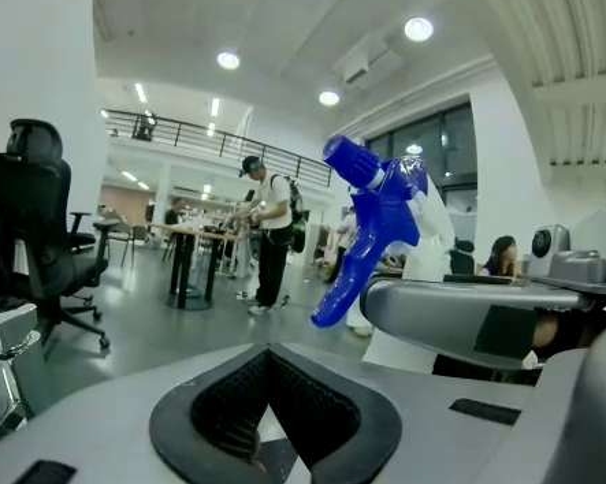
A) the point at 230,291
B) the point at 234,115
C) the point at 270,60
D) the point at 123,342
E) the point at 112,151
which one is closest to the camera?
the point at 123,342

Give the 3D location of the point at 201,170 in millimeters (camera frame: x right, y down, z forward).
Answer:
(-2568, -1894, 4762)

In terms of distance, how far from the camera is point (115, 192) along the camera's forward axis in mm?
4953

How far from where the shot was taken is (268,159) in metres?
6.038

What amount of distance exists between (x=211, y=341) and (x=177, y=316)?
0.457m

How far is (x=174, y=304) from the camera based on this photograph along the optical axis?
166.6cm

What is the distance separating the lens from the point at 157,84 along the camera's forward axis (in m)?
4.106

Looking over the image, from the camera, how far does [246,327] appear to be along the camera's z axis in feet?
5.335

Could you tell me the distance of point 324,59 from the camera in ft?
14.276

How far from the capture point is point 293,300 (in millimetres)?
2793

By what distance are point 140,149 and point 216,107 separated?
9.580 feet

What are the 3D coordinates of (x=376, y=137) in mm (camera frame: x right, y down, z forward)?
(2354, -3198, 6007)

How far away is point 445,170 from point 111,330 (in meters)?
5.951

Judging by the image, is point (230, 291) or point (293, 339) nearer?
point (293, 339)

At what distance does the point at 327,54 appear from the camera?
4170mm

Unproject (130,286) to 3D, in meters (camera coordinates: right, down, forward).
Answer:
(-1.824, 0.490, 1.719)

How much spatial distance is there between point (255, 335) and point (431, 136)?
18.849 ft

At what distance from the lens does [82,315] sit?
2.983ft

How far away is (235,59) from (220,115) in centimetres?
259.7

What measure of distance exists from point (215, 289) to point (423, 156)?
213.74 inches

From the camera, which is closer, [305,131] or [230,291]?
[230,291]

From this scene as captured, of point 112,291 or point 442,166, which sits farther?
point 442,166

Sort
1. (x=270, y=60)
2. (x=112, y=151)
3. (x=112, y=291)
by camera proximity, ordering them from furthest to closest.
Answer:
(x=270, y=60) → (x=112, y=151) → (x=112, y=291)
